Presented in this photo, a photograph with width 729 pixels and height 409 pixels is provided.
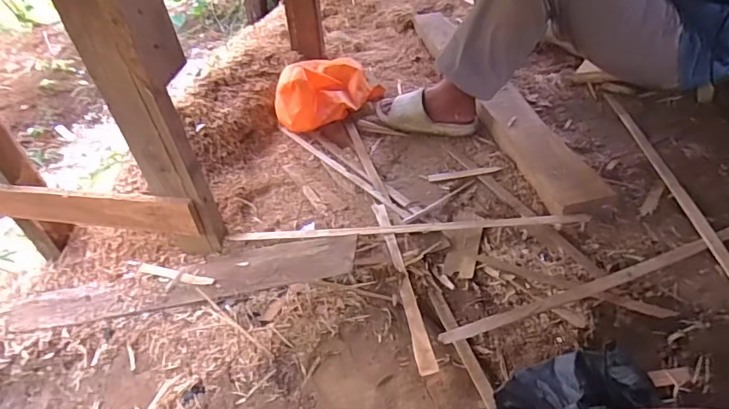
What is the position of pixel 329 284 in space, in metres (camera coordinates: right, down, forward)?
(-0.069, 0.156, 0.949)

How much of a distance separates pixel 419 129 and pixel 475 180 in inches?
10.26

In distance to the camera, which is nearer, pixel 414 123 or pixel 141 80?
pixel 141 80

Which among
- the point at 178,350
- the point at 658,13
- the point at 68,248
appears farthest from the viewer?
the point at 68,248

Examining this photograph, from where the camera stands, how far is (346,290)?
95.2 cm

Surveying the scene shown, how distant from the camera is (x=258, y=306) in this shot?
973mm

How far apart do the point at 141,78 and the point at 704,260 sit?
109.4cm

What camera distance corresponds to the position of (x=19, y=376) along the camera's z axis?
3.866 ft

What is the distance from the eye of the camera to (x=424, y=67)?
172.2cm

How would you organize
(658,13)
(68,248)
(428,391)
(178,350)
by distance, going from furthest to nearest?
(68,248)
(658,13)
(178,350)
(428,391)

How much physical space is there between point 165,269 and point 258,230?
0.820 ft

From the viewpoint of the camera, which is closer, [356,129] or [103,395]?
[103,395]

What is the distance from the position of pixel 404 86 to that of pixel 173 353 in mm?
1084

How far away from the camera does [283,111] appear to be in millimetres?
1445

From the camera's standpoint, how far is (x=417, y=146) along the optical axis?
1358mm

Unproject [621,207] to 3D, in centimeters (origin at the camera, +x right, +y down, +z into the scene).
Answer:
(56.9, 0.8, 107.9)

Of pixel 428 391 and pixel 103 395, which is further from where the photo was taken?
pixel 103 395

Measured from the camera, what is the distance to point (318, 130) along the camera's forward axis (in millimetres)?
1458

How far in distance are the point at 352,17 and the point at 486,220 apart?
4.431 feet

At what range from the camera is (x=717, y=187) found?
1.081 metres

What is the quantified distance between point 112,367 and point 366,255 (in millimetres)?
636

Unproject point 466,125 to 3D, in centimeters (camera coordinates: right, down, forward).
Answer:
(28.0, -21.9, 134.2)

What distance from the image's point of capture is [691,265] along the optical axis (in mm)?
935
